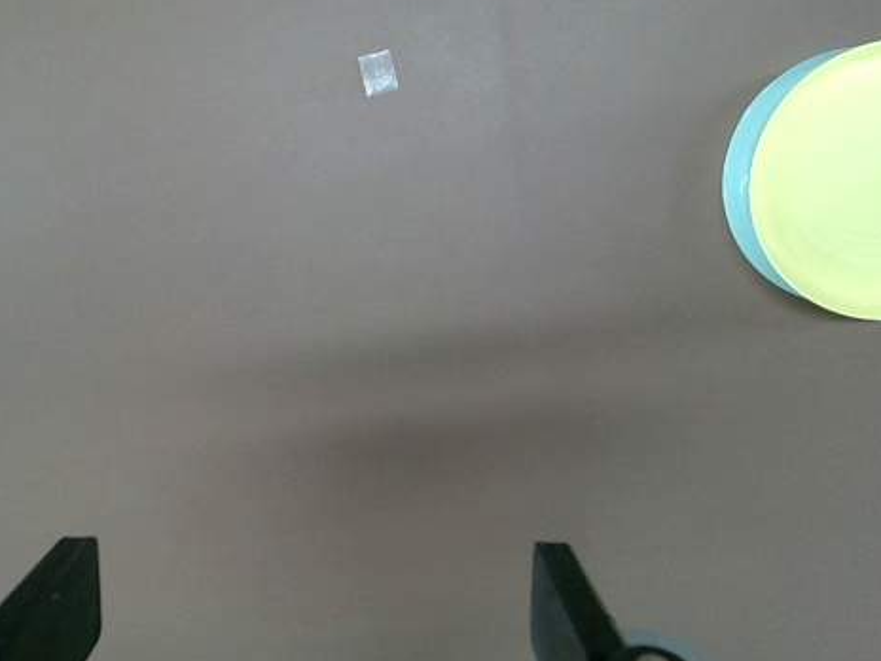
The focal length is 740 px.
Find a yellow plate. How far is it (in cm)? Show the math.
Location: (857, 177)
Edges: (857, 48), (857, 317)
Span in pixels = 317 − 48 = 269 px
Real span ≈ 18.2 cm
Depth = focal length × real span / span in pixels = 740 × 18.2 / 269 = 50.1 cm
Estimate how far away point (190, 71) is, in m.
0.553
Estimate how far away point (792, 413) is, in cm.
54.0
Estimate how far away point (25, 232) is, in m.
0.584
